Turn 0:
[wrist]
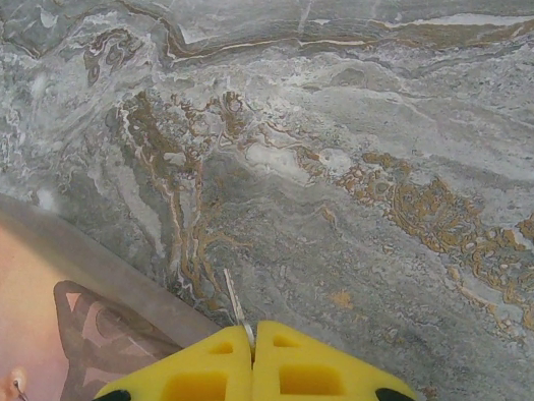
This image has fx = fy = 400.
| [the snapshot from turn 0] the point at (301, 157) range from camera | 0.203 m |
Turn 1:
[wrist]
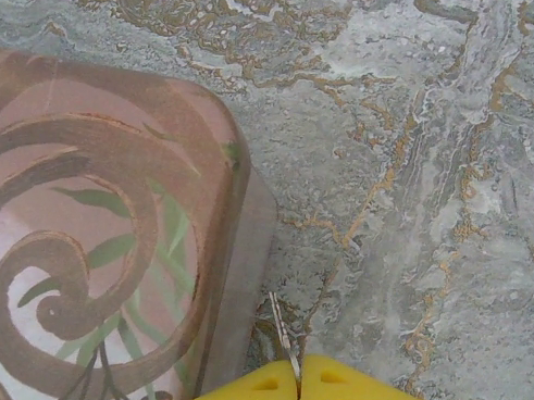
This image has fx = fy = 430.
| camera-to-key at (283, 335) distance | 0.151 m |
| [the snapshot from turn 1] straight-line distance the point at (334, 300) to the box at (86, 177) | 0.101 m |
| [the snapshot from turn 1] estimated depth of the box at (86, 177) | 0.081 m |
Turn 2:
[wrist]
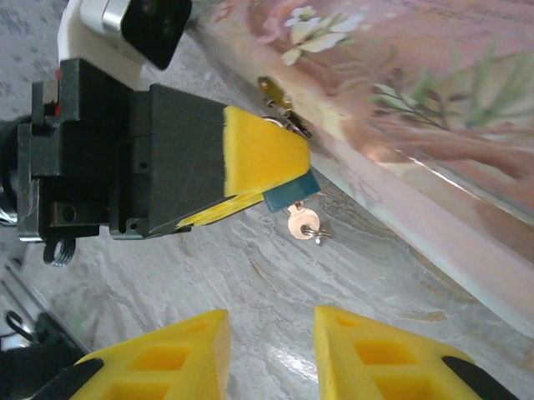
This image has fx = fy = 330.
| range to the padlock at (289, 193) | 0.141 m |
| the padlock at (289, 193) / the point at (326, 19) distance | 0.071 m |
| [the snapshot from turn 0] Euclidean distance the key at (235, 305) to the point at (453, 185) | 0.110 m |
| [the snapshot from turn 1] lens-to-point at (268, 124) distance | 0.168 m |
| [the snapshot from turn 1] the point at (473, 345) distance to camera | 0.143 m |
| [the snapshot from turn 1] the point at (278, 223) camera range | 0.161 m |
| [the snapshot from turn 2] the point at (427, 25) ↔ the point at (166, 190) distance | 0.107 m |
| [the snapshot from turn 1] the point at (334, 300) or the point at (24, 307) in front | the point at (24, 307) |
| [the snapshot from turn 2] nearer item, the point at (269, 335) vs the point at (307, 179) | the point at (307, 179) |
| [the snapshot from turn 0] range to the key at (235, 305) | 0.184 m |
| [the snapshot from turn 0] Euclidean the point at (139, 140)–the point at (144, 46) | 0.077 m |
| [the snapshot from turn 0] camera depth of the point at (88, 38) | 0.298 m |
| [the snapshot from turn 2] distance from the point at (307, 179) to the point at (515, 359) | 0.156 m |
